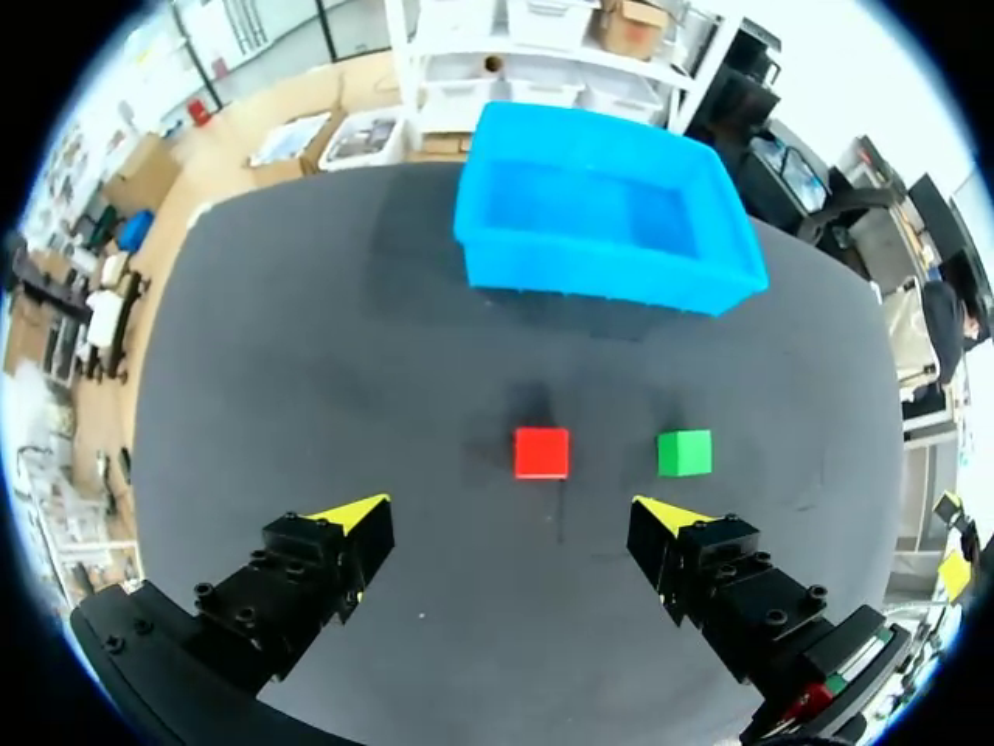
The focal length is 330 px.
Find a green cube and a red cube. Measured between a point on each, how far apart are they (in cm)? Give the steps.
Green cube: at (684, 451), depth ~ 19.4 cm
Red cube: at (542, 451), depth ~ 18.8 cm
Gap across the image ~ 9.7 cm
Depth gap = 19.4 - 18.8 = 0.6 cm
Straight-line distance = sqrt(gap across the image**2 + depth gap**2) = sqrt(9.7**2 + 0.6**2) = 9.7 cm
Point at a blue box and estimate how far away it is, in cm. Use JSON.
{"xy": [598, 278], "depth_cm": 21.6}
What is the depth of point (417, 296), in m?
0.235
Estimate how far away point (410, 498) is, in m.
0.202
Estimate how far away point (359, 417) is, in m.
0.211
